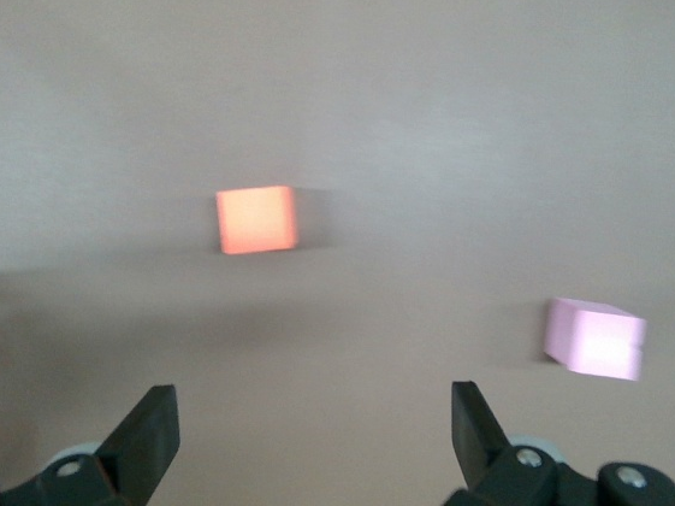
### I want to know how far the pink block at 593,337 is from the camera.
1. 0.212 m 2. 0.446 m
2

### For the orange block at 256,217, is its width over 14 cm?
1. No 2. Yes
1

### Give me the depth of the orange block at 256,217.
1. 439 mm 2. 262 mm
1

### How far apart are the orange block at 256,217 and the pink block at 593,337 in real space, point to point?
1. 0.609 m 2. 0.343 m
2

